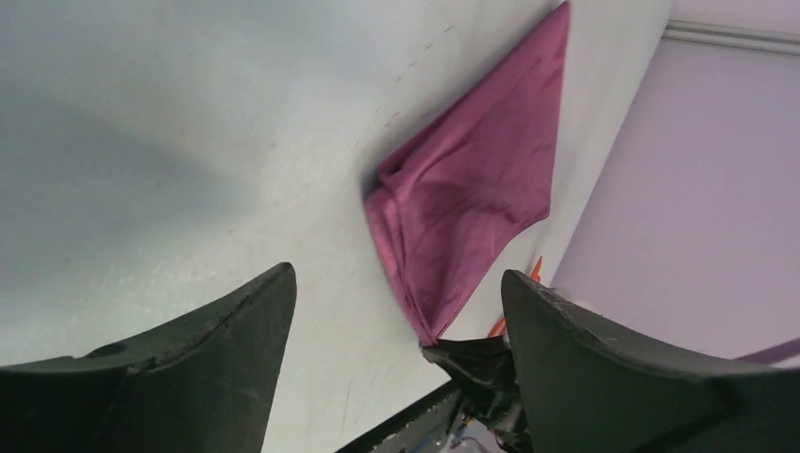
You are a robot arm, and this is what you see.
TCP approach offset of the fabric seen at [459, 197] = 12.9 centimeters
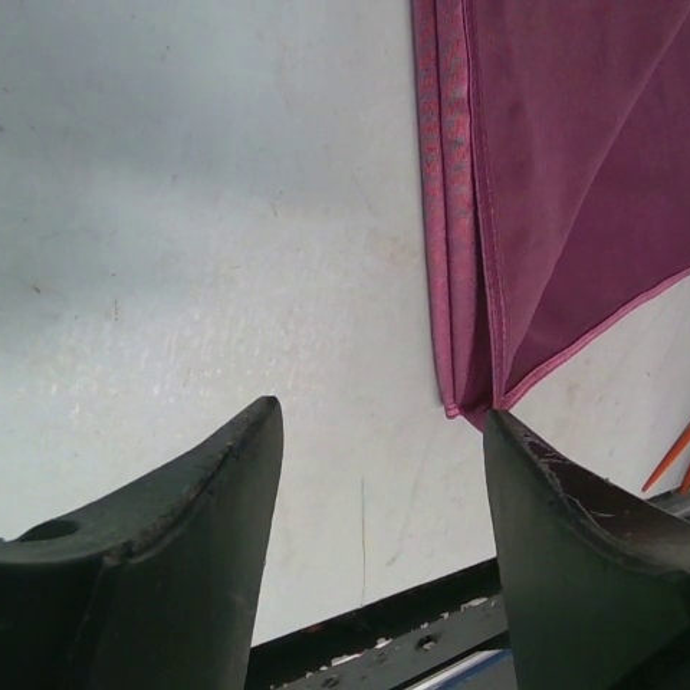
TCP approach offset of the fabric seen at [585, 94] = 15.9 centimeters
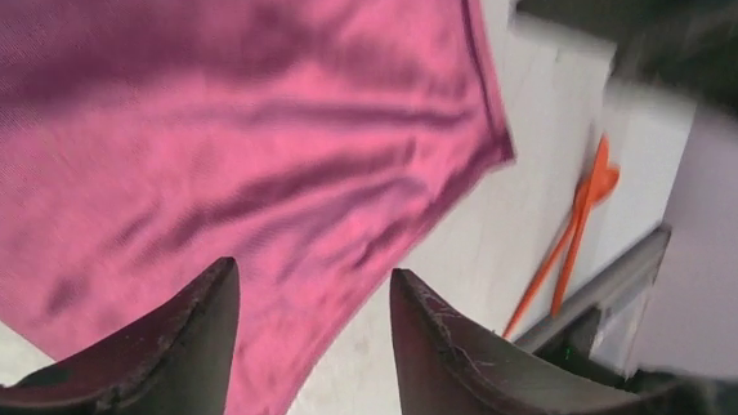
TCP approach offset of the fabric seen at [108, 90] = 5.7 centimeters
